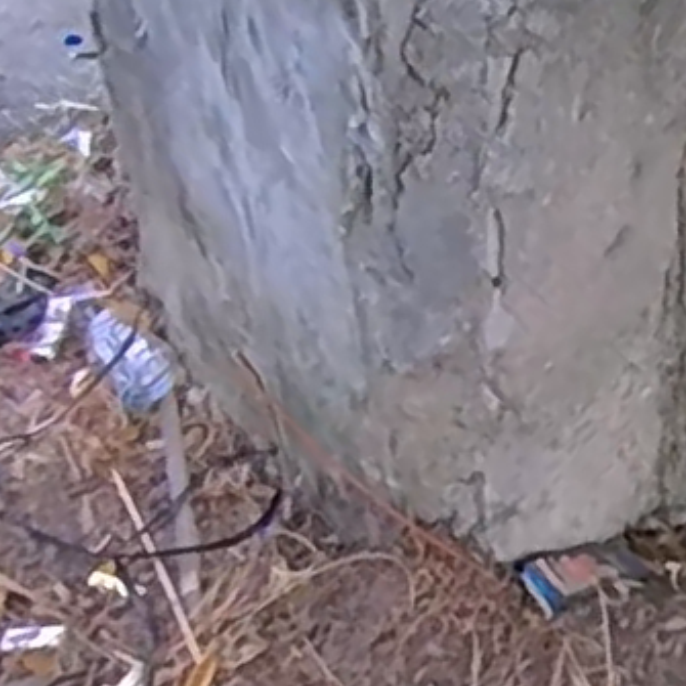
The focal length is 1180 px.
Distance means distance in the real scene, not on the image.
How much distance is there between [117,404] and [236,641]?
39.0 centimetres

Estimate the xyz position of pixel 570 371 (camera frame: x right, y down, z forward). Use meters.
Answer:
(0.191, 0.023, 0.995)

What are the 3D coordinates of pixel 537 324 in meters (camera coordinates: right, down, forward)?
(0.156, -0.015, 0.943)

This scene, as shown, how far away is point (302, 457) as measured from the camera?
1221 mm

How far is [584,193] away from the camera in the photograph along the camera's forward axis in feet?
2.961

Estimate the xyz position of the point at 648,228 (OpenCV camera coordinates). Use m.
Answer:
(0.253, -0.095, 0.964)

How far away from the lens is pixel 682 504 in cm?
112.2

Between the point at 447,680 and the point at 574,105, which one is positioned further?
the point at 447,680

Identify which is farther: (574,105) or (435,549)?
(435,549)

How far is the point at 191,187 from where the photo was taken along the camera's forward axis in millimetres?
1231

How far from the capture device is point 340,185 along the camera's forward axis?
3.069 ft

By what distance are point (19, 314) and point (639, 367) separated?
2.696ft

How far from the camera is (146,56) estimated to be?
4.117ft

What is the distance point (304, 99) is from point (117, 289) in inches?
27.06

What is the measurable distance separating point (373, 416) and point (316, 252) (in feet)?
0.494

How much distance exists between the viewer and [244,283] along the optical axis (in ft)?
3.903

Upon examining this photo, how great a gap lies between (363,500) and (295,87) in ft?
1.294

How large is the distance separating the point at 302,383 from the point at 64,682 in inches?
13.08

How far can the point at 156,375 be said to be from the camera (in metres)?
1.414

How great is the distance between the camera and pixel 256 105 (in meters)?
1.026
